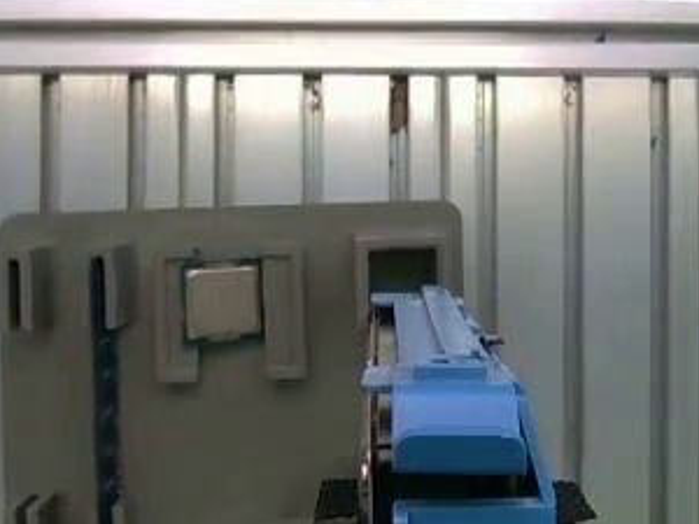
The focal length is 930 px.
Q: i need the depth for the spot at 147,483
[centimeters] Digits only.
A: 42.6
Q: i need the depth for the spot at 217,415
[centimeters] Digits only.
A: 42.3
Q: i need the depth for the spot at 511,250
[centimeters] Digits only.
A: 42.4
